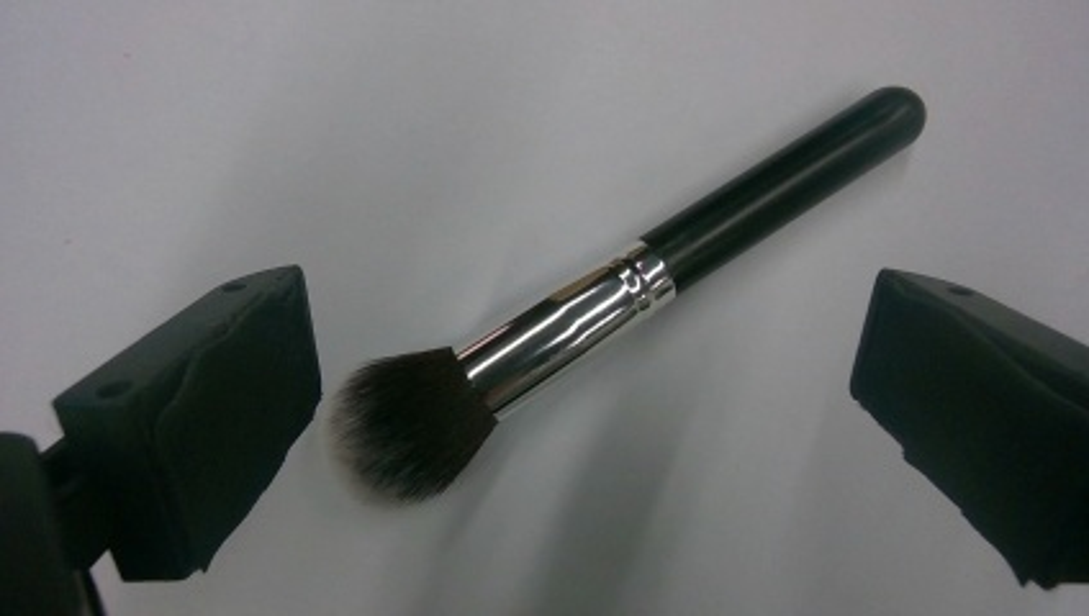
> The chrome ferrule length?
2in.
